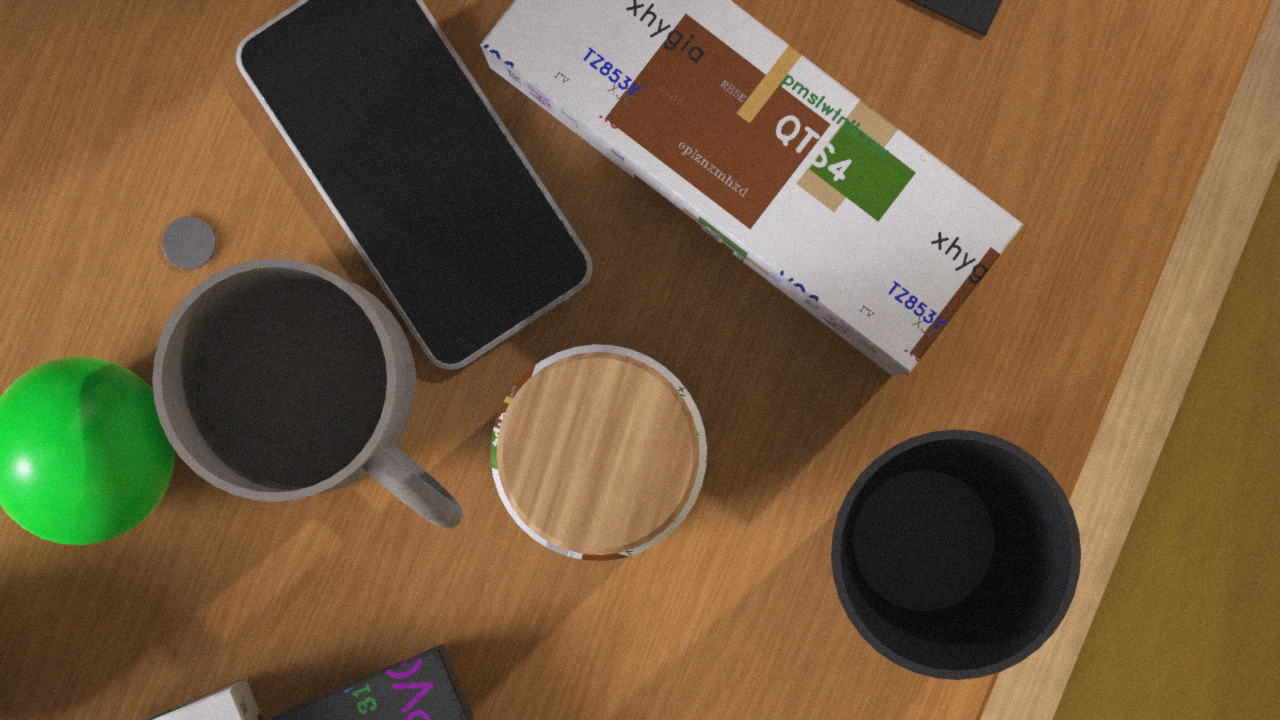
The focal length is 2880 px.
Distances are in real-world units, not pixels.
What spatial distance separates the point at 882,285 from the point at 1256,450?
759 millimetres

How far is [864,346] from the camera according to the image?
1.017 meters

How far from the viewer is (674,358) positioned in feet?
3.457

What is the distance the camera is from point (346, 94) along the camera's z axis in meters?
1.047

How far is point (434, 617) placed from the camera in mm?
1052

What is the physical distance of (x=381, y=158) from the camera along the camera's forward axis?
1047mm

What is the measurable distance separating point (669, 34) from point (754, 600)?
212 mm

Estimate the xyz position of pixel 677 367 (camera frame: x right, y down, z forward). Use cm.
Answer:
(1.4, 0.3, 105.4)

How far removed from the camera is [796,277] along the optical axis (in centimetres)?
98.7

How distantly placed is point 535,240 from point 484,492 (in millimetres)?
94

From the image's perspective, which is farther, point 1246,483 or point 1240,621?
point 1246,483

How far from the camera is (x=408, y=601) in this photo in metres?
1.052

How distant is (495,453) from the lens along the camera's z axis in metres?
0.926

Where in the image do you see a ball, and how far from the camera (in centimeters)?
(81, 451), 98.7 centimeters

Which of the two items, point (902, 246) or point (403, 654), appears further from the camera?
point (403, 654)

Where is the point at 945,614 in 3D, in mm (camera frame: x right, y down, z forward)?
(110, 91, 1036)

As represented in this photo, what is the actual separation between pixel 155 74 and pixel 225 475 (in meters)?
0.164

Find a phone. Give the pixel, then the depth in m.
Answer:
(416, 170), 1.047 m

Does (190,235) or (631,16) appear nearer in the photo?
(631,16)
